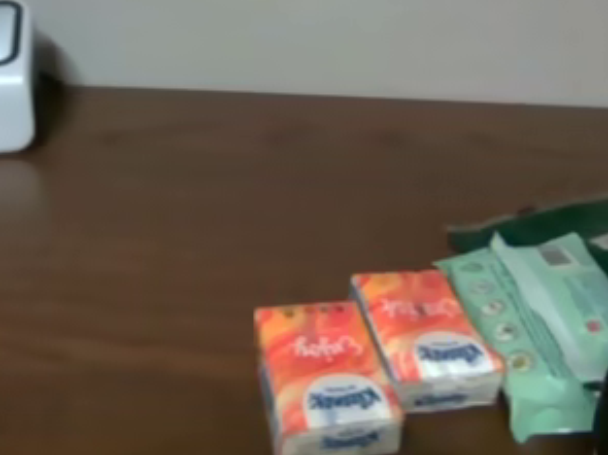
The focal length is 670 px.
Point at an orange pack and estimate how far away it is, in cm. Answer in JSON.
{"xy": [328, 394], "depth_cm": 28.1}
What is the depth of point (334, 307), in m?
0.327
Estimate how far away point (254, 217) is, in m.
0.446
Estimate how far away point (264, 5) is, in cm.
58.5
